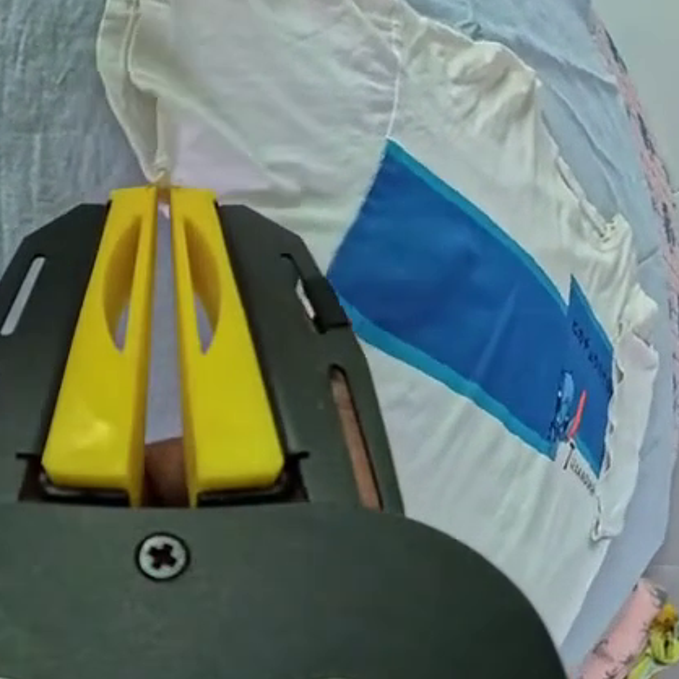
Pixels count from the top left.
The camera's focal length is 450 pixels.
> please estimate depth for the spot at pixel <556, 341>
No need to be exact.
~41 centimetres
> please estimate depth for the spot at pixel <143, 142>
No need to be exact.
~18 centimetres
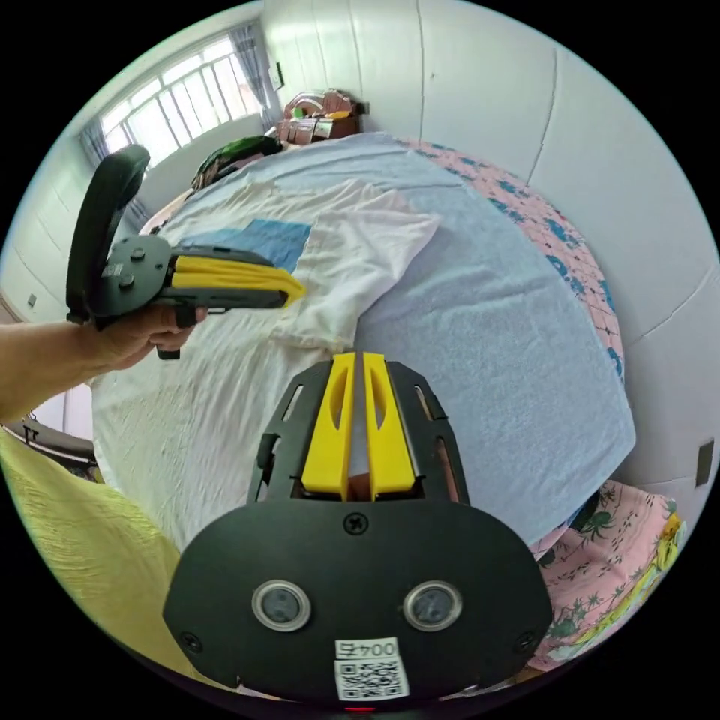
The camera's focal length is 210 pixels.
> please estimate depth for the spot at pixel <353, 334>
No need to be exact.
~21 centimetres
> please estimate depth for the spot at pixel <376, 187>
No need to be exact.
~34 centimetres
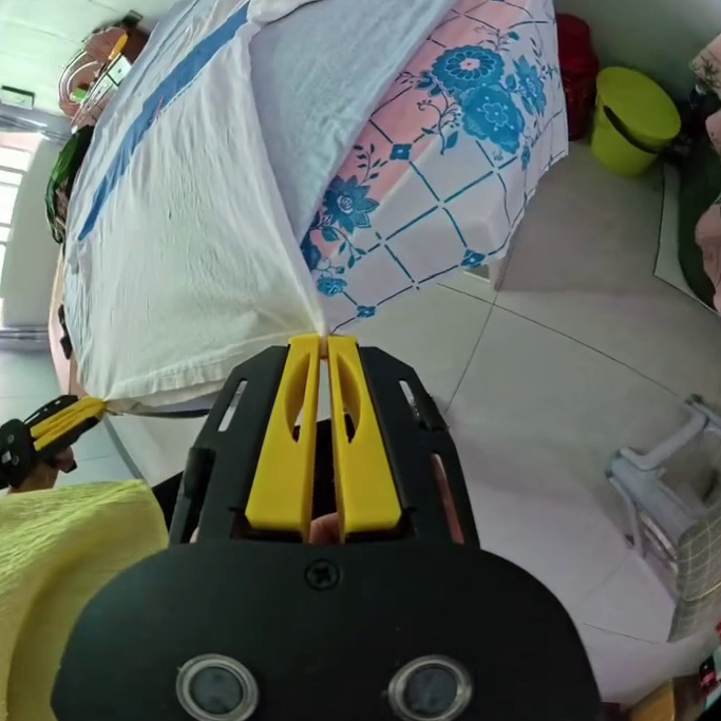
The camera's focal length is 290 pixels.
> please estimate depth for the spot at pixel <415, 350>
No need to be exact.
~106 centimetres
> please estimate depth for the spot at pixel <320, 100>
No need to be exact.
~18 centimetres
